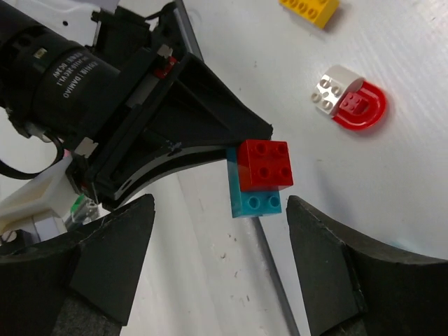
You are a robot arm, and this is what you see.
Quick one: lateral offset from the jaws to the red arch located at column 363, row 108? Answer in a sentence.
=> In the left-right direction, the red arch located at column 363, row 108 is displaced from the claw by 136 millimeters right.
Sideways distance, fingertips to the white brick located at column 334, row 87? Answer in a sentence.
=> The left/right gap between the gripper fingers and the white brick located at column 334, row 87 measures 111 millimeters right.
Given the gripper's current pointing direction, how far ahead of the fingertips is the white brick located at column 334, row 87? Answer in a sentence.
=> In the pointing direction, the distance still to close between the jaws and the white brick located at column 334, row 87 is 160 millimeters.
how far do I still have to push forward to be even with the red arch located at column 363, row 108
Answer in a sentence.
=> Depth-wise, along the approach, the red arch located at column 363, row 108 lies in front of the fingers by 135 millimeters.
